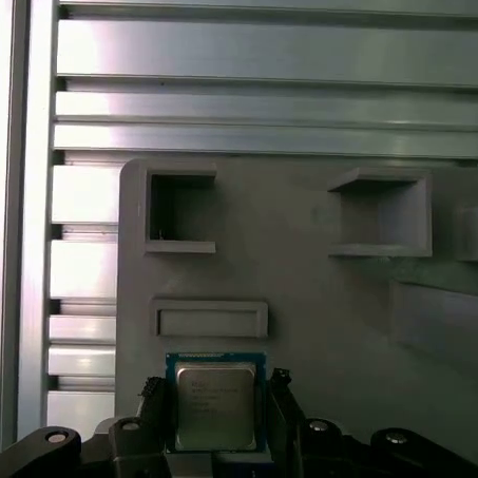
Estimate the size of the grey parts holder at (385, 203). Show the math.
Real size ≈ 3.8 cm
Edge pixels: (379, 168), (379, 255)
Apparent size = 255 - 168 = 87 px
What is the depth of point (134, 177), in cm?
21.8
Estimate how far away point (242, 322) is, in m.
0.206
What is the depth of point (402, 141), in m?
0.228
